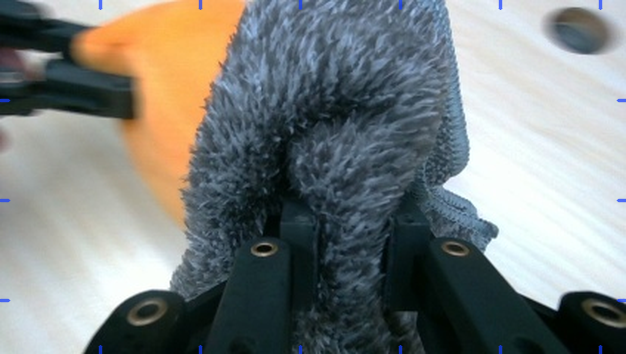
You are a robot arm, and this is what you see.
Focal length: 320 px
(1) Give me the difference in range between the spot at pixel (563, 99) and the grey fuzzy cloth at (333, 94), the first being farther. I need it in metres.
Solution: About 0.166m.
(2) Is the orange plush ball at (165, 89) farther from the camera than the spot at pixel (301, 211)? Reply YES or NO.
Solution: YES.
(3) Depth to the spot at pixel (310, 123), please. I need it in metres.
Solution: About 0.076m.
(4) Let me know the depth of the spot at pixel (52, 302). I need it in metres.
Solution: About 0.201m.
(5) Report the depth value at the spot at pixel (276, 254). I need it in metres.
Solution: About 0.070m.
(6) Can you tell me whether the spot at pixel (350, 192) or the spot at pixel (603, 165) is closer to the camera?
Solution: The spot at pixel (350, 192).
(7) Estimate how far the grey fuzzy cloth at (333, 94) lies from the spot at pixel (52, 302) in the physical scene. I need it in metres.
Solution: About 0.235m.
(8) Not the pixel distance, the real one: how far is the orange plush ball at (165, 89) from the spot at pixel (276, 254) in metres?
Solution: About 0.088m.
